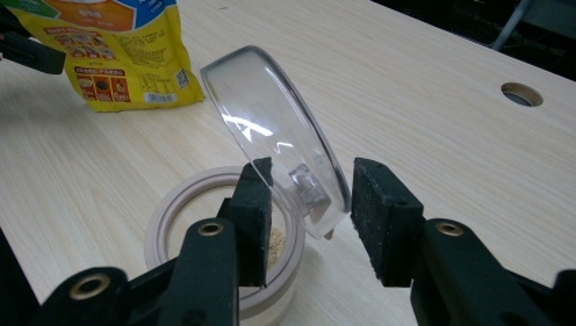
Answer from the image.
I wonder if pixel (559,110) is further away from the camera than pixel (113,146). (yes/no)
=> Yes.
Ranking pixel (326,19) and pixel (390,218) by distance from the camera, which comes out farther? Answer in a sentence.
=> It's pixel (326,19).
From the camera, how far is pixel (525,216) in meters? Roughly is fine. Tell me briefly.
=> 0.27 m from the camera.
